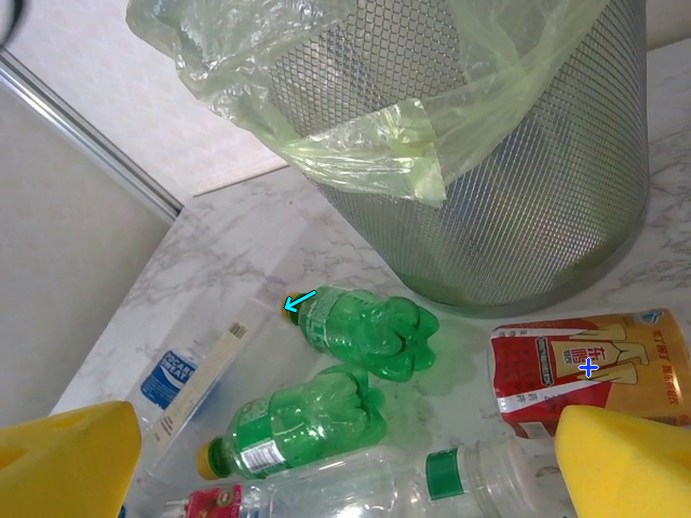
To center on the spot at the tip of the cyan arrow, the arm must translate left.
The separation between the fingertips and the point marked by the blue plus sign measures 6.7 in.
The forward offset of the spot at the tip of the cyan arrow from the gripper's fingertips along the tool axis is 11.0 in.
